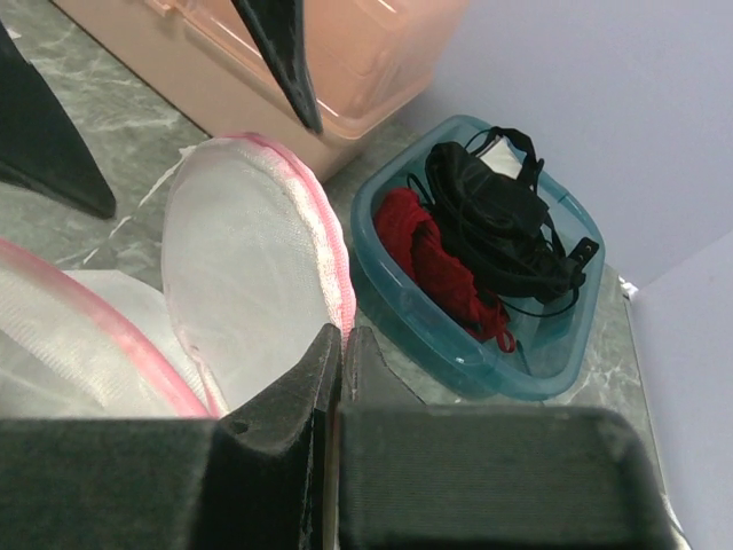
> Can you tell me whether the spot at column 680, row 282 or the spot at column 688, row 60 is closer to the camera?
The spot at column 688, row 60
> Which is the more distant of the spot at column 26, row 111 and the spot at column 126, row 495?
The spot at column 26, row 111
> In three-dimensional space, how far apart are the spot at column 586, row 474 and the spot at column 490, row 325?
46.1 cm
